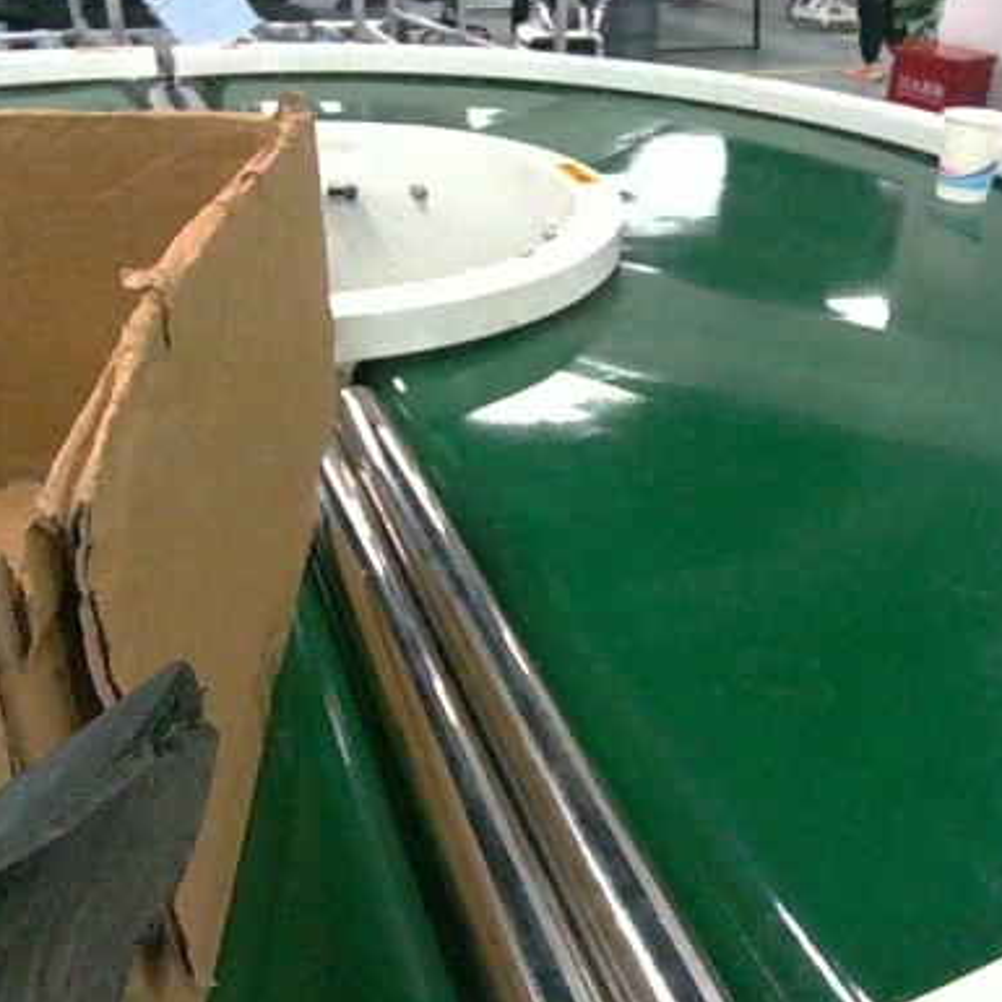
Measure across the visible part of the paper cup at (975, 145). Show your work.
Physical size ≈ 9.8 cm
Edges: (971, 200), (979, 107)
Apparent size = √((979 - 971)² + (200 - 107)²) = 93 px
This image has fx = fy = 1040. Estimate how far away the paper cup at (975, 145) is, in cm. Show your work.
Depth = focal length × physical size / apparent size = 1040 × 9.8 / 93 = 109.6 cm
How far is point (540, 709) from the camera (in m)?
0.422
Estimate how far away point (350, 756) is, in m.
0.399
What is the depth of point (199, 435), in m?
0.263
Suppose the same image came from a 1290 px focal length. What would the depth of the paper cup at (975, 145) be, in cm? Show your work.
Depth = focal length × physical size / apparent size = 1290 × 9.8 / 93 = 135.9 cm
